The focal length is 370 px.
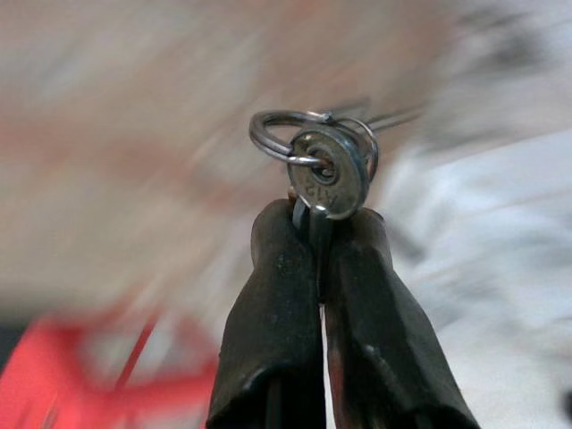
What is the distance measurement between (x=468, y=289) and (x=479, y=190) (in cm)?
20.8

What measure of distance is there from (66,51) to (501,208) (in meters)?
0.783

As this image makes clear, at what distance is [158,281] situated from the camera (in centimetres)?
35.4

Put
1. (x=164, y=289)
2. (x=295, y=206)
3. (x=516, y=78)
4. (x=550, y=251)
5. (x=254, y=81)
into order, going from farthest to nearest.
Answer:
1. (x=516, y=78)
2. (x=550, y=251)
3. (x=164, y=289)
4. (x=254, y=81)
5. (x=295, y=206)

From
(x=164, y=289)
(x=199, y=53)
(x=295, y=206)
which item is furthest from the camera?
(x=164, y=289)

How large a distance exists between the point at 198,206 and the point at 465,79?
0.760m

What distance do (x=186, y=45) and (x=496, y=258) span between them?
2.336 ft

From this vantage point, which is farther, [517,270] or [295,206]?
[517,270]

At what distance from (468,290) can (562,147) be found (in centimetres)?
34.8

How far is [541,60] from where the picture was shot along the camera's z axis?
76.0cm

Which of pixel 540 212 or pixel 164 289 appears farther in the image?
pixel 540 212

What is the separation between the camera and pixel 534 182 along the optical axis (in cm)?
72.6

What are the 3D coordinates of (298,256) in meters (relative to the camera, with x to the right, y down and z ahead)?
(0.003, 0.008, 0.072)

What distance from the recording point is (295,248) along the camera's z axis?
74 mm

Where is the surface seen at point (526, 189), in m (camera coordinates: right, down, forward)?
(0.497, -0.053, 0.728)

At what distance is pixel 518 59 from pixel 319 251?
93.5 centimetres

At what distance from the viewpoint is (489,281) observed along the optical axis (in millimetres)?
721

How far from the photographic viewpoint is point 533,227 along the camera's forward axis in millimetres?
716

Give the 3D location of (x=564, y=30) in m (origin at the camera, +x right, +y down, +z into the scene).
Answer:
(0.594, -0.393, 0.752)

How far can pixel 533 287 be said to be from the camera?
2.293ft

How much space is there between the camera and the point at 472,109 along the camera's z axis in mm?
801

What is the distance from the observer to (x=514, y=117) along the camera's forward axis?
0.761 metres
